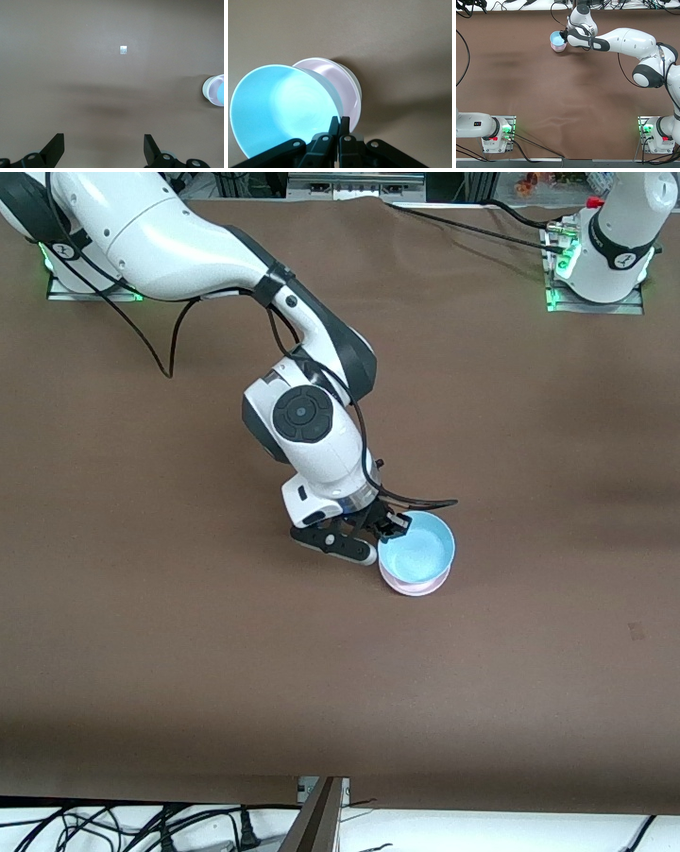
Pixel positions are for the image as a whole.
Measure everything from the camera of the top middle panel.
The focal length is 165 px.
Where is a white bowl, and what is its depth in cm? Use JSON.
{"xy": [356, 79], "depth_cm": 24.8}
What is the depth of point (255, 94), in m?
0.18
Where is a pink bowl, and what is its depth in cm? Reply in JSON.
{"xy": [347, 87], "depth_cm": 24.4}
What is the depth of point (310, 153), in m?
0.10
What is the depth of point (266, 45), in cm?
30.1
